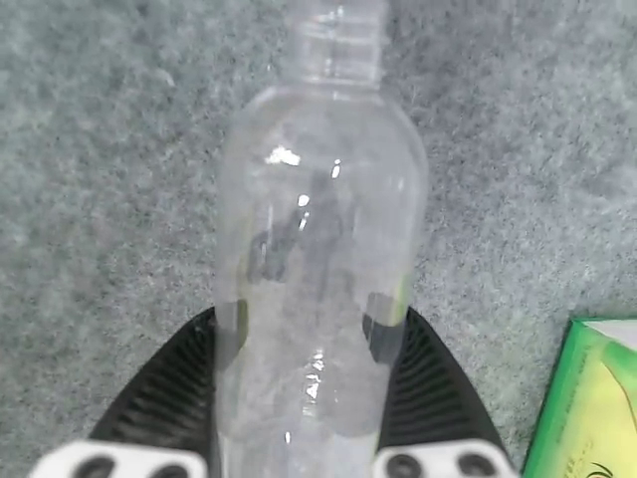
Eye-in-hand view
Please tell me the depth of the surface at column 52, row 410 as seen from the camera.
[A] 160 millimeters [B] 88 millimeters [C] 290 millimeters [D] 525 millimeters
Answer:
[A] 160 millimeters
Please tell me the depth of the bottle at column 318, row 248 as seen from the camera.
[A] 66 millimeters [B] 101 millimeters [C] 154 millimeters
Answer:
[C] 154 millimeters
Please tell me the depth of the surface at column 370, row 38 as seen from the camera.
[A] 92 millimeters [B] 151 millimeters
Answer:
[B] 151 millimeters
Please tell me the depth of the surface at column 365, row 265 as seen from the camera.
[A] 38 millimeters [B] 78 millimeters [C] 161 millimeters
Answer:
[C] 161 millimeters
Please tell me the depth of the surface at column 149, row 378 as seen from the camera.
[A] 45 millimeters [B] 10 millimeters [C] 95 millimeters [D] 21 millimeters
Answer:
[C] 95 millimeters
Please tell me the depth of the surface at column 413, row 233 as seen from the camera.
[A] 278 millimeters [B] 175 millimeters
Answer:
[B] 175 millimeters
